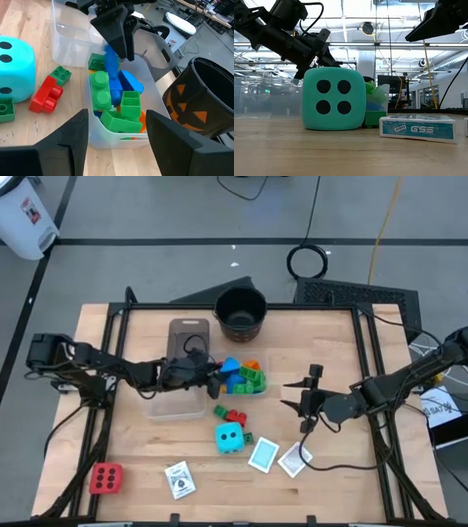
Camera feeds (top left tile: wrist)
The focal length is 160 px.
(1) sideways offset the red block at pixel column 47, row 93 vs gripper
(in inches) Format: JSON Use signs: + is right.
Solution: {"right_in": -4.2}
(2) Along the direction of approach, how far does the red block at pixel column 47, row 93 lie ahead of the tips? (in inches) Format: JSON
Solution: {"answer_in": 6.1}
